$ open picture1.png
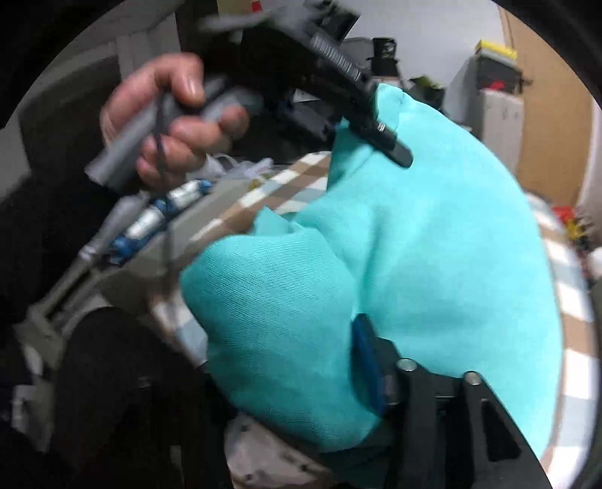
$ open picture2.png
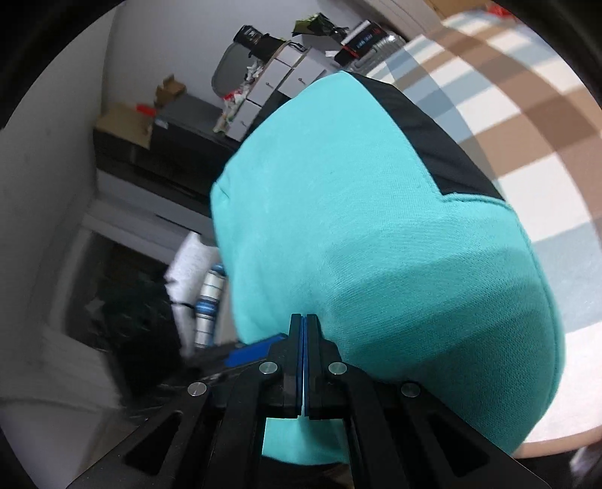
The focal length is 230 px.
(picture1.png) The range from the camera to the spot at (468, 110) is 43.9 inches.
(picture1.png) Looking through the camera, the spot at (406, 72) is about 46.6 inches away.
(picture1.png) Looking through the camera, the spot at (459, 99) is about 43.4 inches away.
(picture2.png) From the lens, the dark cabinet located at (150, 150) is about 64.4 inches away.
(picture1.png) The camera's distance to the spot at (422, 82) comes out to 40.9 inches.
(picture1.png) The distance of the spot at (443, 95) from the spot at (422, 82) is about 6.9 inches.
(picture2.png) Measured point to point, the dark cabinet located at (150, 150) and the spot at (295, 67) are 59.7 inches apart.
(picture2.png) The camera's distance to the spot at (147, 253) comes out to 99.6 inches.
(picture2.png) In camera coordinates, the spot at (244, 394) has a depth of 2.4 inches.
